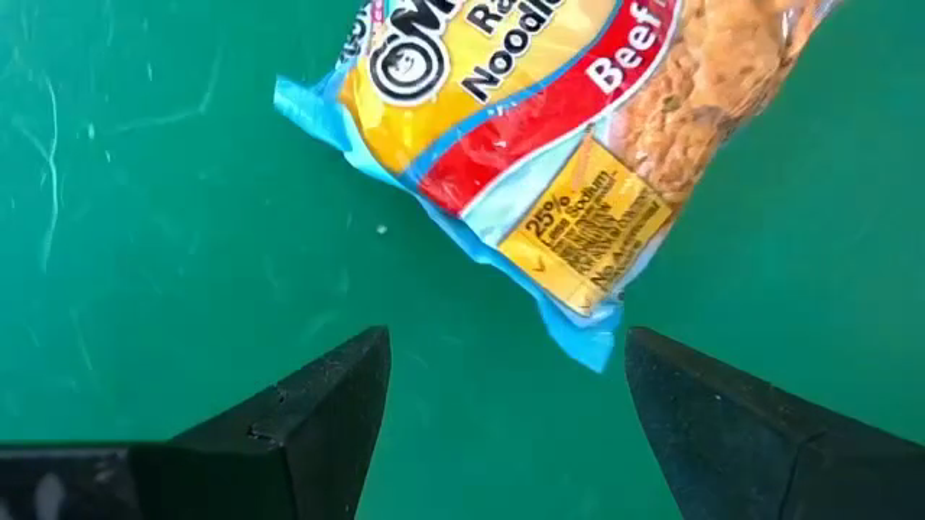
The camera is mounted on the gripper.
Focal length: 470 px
[INFO] pre-approach TCP alignment for the packet: right 0.9 centimetres and up 5.1 centimetres
[INFO] fingertip approach distance the packet: 2.7 centimetres
